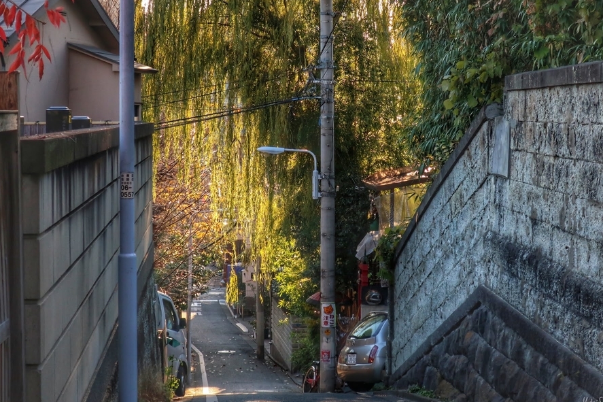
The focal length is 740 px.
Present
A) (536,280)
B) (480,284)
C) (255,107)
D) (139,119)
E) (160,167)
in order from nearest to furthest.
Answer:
(536,280)
(480,284)
(139,119)
(255,107)
(160,167)

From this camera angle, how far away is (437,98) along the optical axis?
10409 mm

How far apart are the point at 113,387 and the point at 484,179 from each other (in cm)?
464

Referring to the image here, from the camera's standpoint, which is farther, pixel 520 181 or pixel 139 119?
pixel 139 119

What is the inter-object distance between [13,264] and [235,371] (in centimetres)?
2542

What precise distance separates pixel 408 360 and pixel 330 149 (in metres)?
4.72

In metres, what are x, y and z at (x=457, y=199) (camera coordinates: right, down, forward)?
(1.99, -0.02, 9.40)

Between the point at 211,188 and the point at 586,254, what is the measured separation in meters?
12.0

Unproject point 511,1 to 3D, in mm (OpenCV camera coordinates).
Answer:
(2481, -2353, 8714)

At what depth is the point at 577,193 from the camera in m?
6.05

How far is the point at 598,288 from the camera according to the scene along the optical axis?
18.3 ft

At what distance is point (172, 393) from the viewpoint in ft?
38.0

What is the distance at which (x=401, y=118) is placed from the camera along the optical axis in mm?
17137

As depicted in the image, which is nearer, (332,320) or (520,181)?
(520,181)

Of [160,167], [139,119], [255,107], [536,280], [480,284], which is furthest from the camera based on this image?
[160,167]

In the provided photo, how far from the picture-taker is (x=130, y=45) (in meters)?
6.69

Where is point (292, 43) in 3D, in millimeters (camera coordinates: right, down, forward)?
(-194, -3469, 16189)

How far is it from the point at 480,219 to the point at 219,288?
182 feet

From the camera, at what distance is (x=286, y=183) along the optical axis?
1673cm

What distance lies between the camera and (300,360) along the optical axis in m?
24.9

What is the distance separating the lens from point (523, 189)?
24.1 feet

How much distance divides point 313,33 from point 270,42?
0.98 metres

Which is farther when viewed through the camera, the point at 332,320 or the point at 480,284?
the point at 332,320
